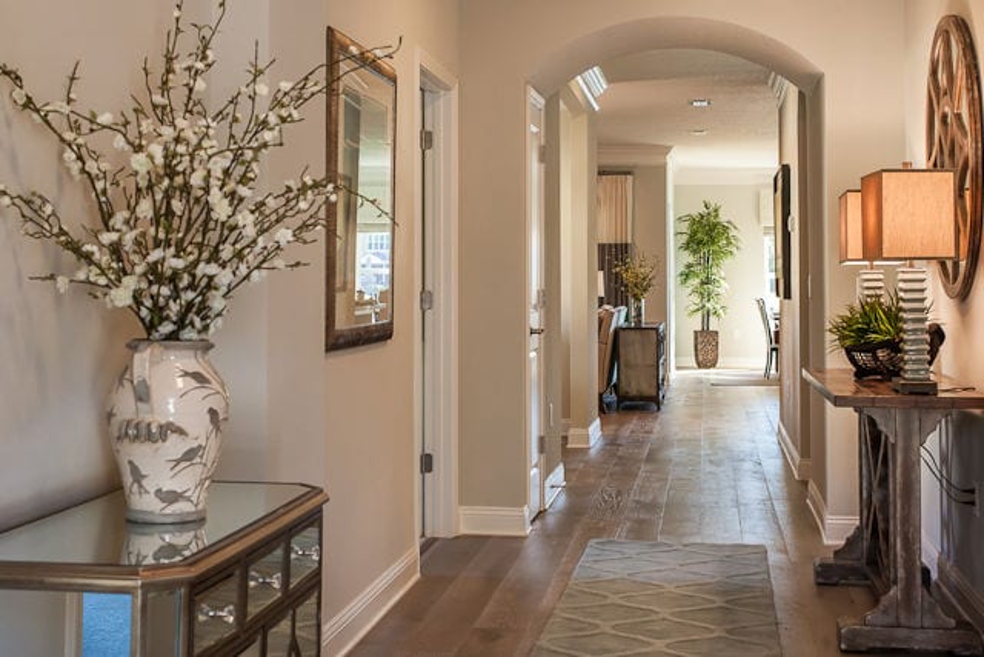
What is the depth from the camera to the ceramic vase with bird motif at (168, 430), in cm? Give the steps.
Opposite edges: (170, 340), (166, 524)
Physical size across the line of sight ≈ 30.8 cm
Size in pixels = √((170 − 166)² + (524 − 340)²) = 184 px
Focal length ≈ 1090 px
Depth = focal length × physical size ÷ size in pixels = 1090 × 30.8 ÷ 184 = 182.5 cm
